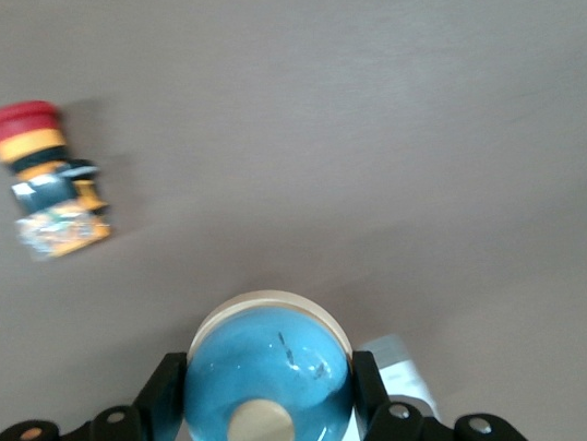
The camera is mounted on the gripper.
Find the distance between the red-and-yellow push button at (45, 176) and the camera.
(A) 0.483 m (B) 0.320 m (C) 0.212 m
C
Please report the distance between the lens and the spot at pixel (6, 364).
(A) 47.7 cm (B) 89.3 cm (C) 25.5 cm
C
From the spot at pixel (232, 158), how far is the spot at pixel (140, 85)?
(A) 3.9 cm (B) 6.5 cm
B
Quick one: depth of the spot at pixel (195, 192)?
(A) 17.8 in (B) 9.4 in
B
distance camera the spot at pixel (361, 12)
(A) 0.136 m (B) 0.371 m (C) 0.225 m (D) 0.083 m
C
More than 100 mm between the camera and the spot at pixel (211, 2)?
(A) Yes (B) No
A
